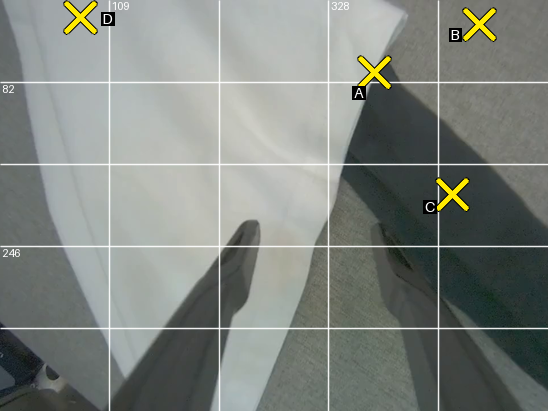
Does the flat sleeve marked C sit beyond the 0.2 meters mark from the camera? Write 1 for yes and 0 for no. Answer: 0
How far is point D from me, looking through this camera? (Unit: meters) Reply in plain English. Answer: From where the picture was taken, point D is about 0.176 meters away.
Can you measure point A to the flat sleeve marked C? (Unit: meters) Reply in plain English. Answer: The direct distance between point A and the flat sleeve marked C works out to 0.073 meters.
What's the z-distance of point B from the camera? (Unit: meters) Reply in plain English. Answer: From the viewpoint of this photo, point B is 0.142 meters away.
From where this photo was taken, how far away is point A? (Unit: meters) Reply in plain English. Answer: Looking through the camera, point A is about 0.136 meters away.
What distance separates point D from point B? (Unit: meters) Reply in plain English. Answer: The segment joining point D and point B has a length of 0.236 meters.
